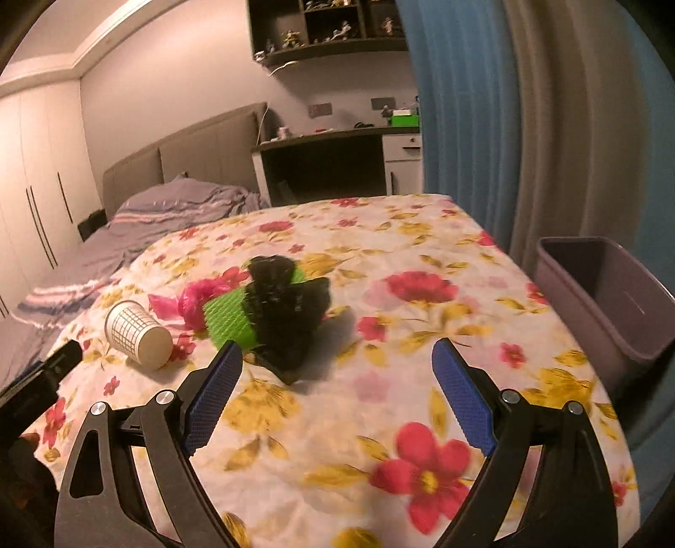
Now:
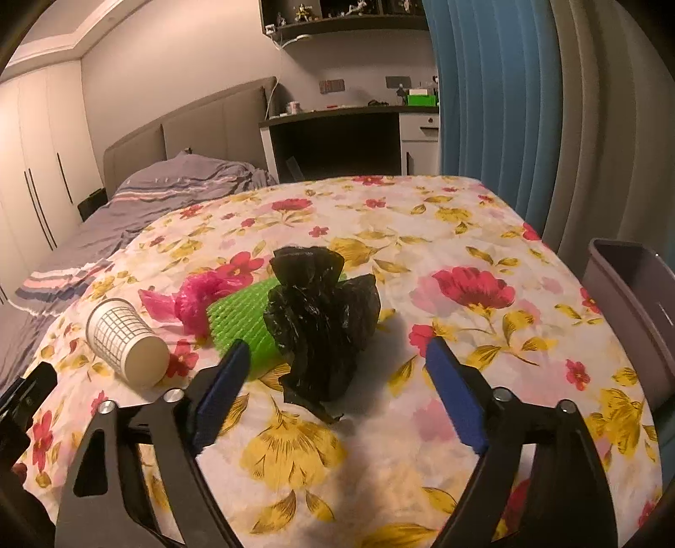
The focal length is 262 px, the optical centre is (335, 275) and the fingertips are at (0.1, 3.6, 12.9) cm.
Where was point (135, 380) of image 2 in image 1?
[146, 361]
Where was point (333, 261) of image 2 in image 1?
[289, 265]
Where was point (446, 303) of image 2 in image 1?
[392, 300]
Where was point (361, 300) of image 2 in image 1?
[310, 294]
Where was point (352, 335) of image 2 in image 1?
[306, 320]
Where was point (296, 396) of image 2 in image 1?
[267, 367]
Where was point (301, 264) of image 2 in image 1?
[267, 267]
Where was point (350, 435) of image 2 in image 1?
[303, 394]
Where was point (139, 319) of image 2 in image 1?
[150, 315]
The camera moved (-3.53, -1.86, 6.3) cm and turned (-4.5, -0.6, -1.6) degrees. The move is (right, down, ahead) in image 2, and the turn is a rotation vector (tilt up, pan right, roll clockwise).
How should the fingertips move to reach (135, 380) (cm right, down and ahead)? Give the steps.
Same point in image 1: (146, 361)
Lens distortion: too large to triangulate
Estimated depth ≈ 15.4 cm
Right of the camera ≈ -16.3 cm
Down from the camera ≈ 8.5 cm
From the fingertips = (right, down, depth) - fingertips = (-16.3, 8.5, 15.4) - (0.1, 3.6, 12.9) = (-16.4, 4.9, 2.5) cm
Between the fingers? no
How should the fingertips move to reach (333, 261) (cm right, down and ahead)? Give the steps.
Same point in image 1: (289, 265)
Lens distortion: small
Corrected for the turn = (289, 265) rotated by (4.5, 0.6, 1.6) degrees = (292, 243)
Shift in x = 292 - 333 = -41 px
Pixels from centre = 292 - 335 = -43 px
Depth = (focal length × move right - pixels from centre × move ahead) / shift = (262 × (-3.53) - (-43) × 6.3) / (-41) = (-924.86 - (-270.9)) / (-41) = -653.96 / (-41) = 16.0 cm
Right of the camera = (x - centre x) × depth / focal length = (333 - 335) × 16.0 / 262 = -0.1 cm
Down from the camera = (y - centre y) × depth / focal length = (261 - 275) × 16.0 / 262 = -0.9 cm
From the fingertips = (right, down, depth) - fingertips = (-0.1, -0.9, 16.0) - (0.1, 3.6, 12.9) = (-0.2, -4.5, 3.1) cm
Between the fingers? no
